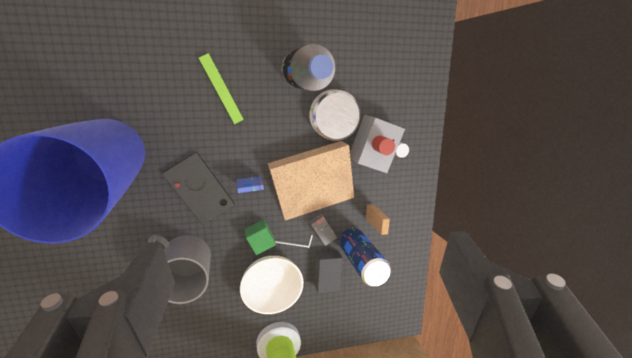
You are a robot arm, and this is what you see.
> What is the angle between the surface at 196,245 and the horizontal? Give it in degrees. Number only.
90
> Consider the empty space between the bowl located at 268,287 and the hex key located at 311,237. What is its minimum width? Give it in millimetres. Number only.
26
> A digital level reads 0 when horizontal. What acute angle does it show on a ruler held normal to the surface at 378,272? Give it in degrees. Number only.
90
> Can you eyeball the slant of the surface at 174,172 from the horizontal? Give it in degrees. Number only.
1
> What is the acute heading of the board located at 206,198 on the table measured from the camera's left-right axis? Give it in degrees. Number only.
60
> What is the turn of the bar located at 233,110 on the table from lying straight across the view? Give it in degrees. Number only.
65
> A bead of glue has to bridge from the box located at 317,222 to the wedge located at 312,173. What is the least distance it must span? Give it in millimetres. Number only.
9
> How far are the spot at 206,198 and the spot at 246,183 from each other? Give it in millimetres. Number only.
79
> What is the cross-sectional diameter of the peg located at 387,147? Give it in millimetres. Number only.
28
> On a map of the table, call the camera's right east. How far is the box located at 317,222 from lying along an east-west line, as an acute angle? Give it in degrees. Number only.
59
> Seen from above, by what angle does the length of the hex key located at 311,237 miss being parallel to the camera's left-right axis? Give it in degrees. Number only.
16
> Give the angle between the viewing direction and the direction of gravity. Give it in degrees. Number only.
21
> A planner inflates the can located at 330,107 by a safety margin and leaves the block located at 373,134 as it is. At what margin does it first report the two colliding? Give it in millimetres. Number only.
16
